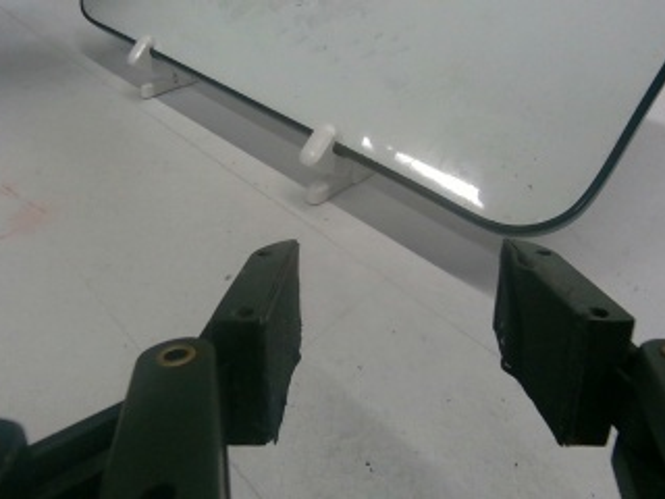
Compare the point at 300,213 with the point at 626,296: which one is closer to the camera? The point at 626,296.
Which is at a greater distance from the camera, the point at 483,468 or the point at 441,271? The point at 441,271.
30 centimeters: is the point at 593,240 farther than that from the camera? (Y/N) N.
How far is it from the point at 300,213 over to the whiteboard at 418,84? 8.4 centimeters.
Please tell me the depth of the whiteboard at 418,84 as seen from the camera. 20.2 centimeters.
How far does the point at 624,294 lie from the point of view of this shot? 18.7 centimeters.
